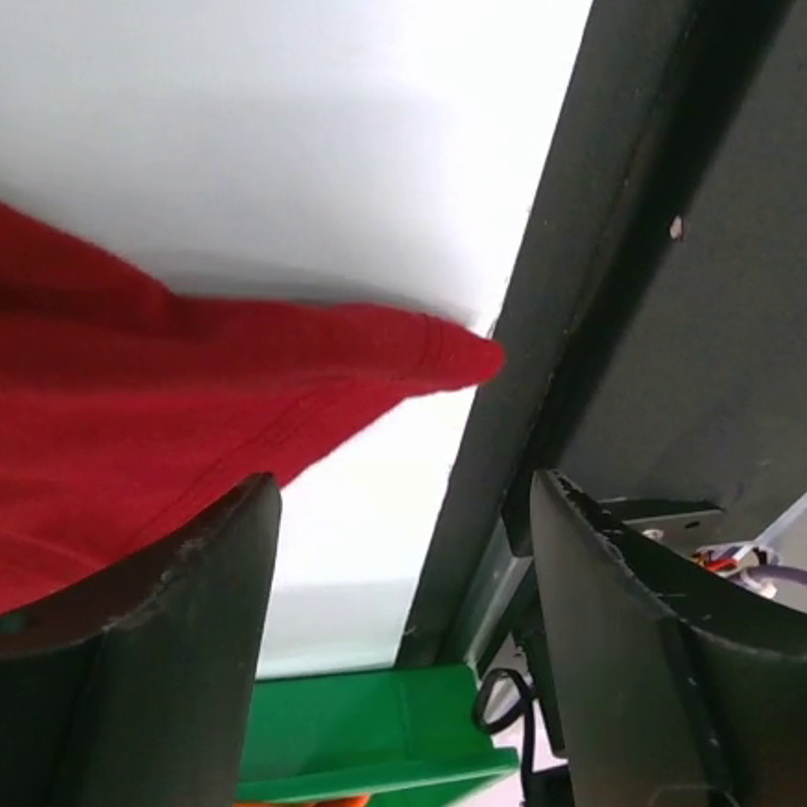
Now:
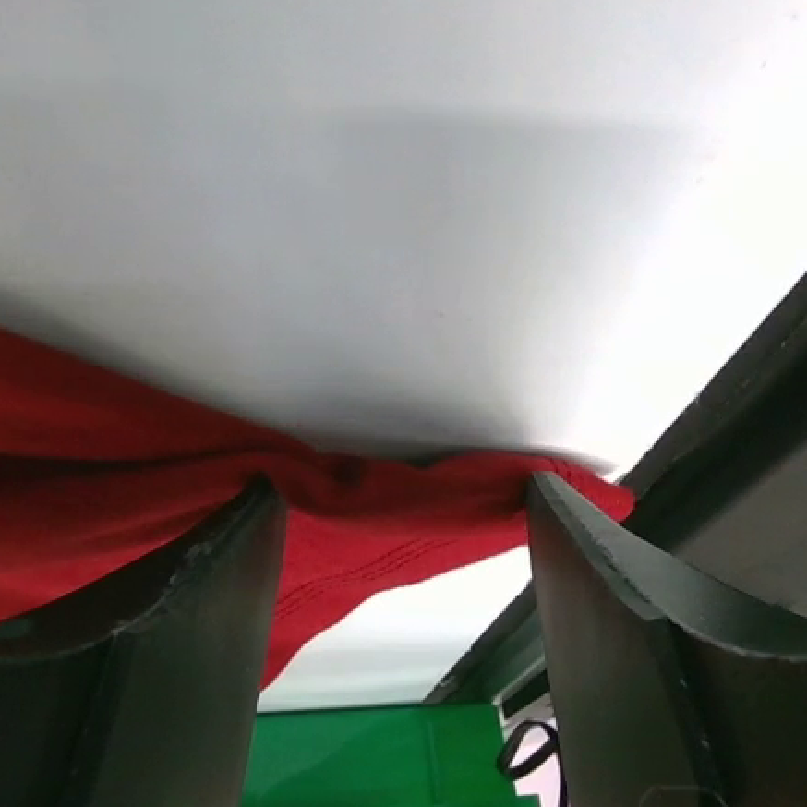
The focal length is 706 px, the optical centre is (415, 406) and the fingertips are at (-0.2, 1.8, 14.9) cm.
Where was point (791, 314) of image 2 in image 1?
[605, 140]
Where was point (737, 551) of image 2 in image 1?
[642, 428]
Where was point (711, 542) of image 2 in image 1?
[610, 412]
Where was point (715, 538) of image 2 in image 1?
[612, 407]
